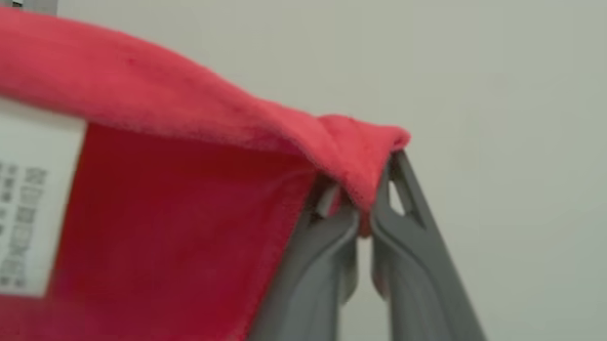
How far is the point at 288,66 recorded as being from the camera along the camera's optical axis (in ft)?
1.46

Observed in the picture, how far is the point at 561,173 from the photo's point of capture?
1.550 ft

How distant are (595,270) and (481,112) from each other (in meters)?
0.22

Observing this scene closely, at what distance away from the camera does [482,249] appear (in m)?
0.51

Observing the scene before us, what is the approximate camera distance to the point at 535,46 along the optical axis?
42.6 cm

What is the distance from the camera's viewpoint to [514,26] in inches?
16.52

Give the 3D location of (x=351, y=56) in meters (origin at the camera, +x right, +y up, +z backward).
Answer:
(0.043, 0.101, -0.439)

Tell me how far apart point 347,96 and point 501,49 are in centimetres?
14.5

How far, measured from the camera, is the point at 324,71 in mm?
445

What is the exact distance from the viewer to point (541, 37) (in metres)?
0.42

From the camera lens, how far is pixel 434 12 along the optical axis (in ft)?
1.38

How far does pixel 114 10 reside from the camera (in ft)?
1.43

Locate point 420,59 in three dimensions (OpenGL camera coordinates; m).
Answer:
(0.106, 0.098, -0.436)

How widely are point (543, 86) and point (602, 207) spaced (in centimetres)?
14.5

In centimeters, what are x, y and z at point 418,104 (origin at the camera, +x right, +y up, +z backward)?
(10.7, 6.0, -45.3)
